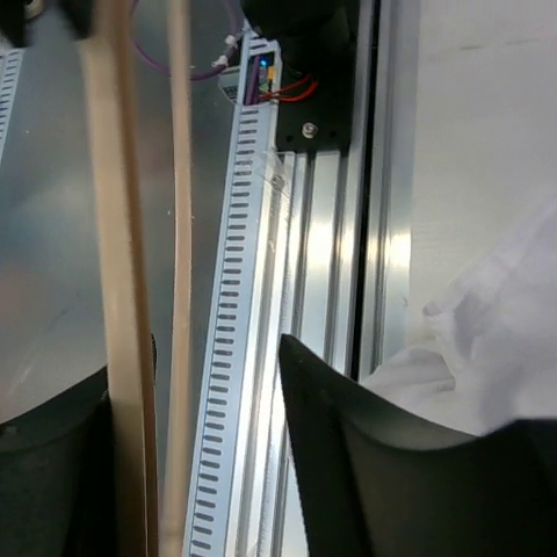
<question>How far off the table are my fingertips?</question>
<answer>25.2 centimetres</answer>
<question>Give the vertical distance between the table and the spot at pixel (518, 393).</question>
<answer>4.5 centimetres</answer>
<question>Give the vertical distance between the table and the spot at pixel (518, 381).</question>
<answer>4.5 centimetres</answer>
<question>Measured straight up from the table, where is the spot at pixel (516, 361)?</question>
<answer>4.2 centimetres</answer>
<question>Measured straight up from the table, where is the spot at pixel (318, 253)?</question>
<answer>0.0 centimetres</answer>
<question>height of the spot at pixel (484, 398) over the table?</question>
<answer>5.1 centimetres</answer>
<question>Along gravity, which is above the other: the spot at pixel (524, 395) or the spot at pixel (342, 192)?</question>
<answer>the spot at pixel (524, 395)</answer>
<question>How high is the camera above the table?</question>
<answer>38.8 centimetres</answer>
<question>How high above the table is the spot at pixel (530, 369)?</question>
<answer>4.4 centimetres</answer>
